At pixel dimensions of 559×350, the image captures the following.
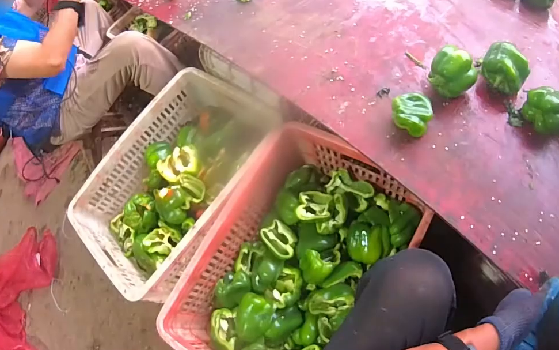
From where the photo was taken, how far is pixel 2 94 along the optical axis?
699 millimetres

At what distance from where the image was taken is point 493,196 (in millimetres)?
495

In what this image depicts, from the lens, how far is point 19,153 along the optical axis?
1.46 metres

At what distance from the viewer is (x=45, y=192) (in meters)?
1.23

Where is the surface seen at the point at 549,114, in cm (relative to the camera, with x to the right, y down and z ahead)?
(46.1, -10.8, 46.8)

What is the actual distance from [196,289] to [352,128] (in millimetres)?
433

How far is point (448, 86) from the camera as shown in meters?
0.55

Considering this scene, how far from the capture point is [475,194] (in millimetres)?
504

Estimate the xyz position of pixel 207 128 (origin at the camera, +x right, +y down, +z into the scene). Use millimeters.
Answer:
(-187, -123, 909)

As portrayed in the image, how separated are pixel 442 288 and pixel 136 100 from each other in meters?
1.29

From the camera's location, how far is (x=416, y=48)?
650 mm

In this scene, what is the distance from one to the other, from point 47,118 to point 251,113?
57.7cm

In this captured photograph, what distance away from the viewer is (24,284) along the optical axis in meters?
0.99

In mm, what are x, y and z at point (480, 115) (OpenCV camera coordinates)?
(364, -110, 559)

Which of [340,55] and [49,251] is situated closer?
[340,55]

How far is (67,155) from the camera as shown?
1.29 metres

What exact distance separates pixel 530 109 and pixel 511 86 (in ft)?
0.18

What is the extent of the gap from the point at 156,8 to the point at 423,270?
1001 millimetres

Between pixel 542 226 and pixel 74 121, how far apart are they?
1120 millimetres
